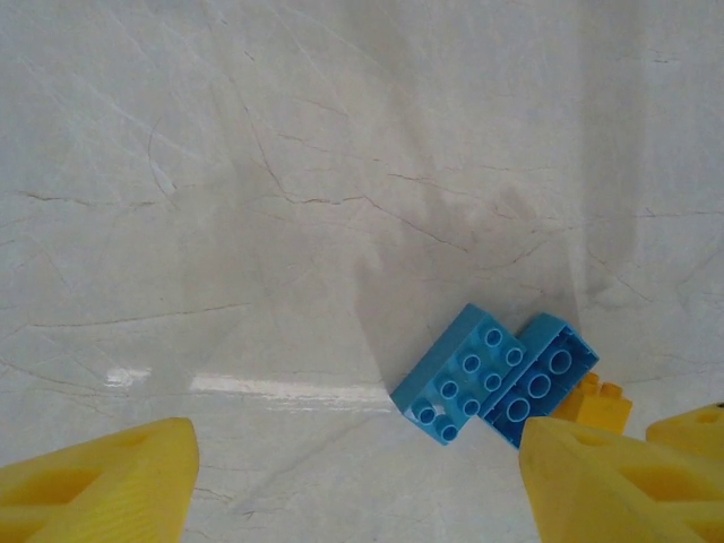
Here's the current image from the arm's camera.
Along the tool's pointing axis, how far past the tip is the blue brick @ (x=468, y=362)? In mm, please. Roughly is fine.
Answer: The blue brick @ (x=468, y=362): 103 millimeters.
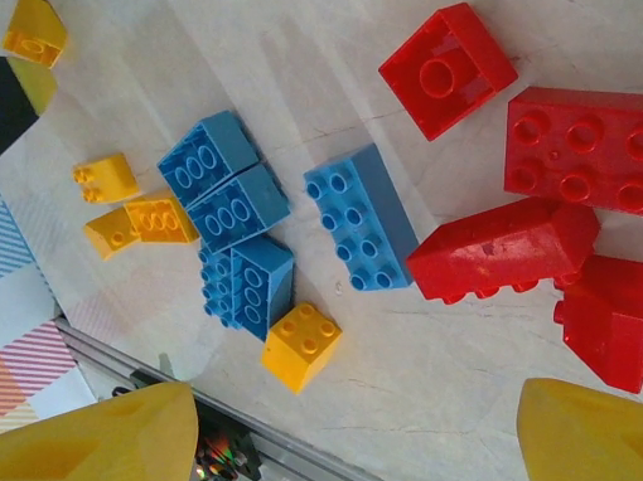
Along the tool's pointing axis, how far past the tip is the red lego @ (x=449, y=67)? In mm, please. Roughly is fine.
Answer: The red lego @ (x=449, y=67): 96 millimeters.
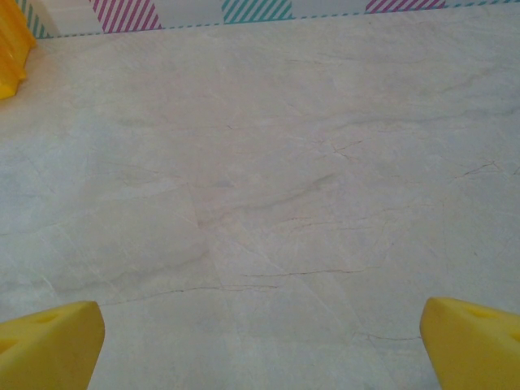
Along the tool's pointing axis, how far past the tip is the yellow-orange container @ (x=17, y=40)? In mm, please. Roughly is fine.
Answer: The yellow-orange container @ (x=17, y=40): 333 millimeters.
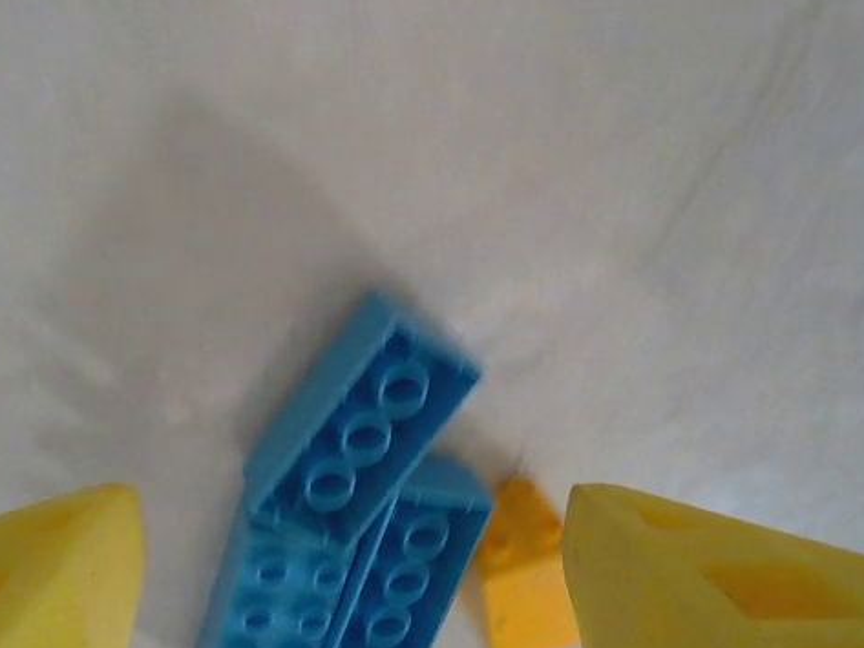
Along the tool's pointing axis, how far past the tip is the blue brick @ (x=276, y=590)? In mm, please. Roughly is fine.
Answer: The blue brick @ (x=276, y=590): 67 millimeters.
